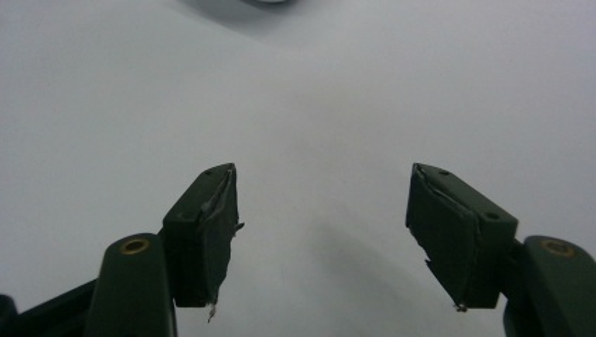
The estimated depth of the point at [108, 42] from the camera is 230 mm.
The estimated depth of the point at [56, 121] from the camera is 189 mm.
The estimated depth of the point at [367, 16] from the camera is 237 mm.
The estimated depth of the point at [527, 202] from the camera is 151 mm.
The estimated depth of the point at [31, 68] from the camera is 217 mm.
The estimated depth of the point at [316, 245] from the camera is 143 mm.
